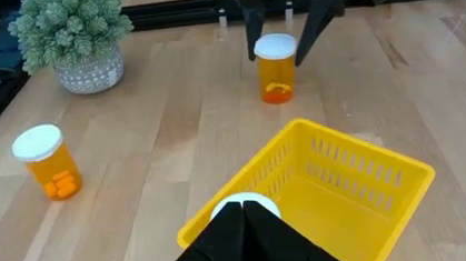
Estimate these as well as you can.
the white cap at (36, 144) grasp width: 4.3 cm
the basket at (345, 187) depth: 29.8 cm
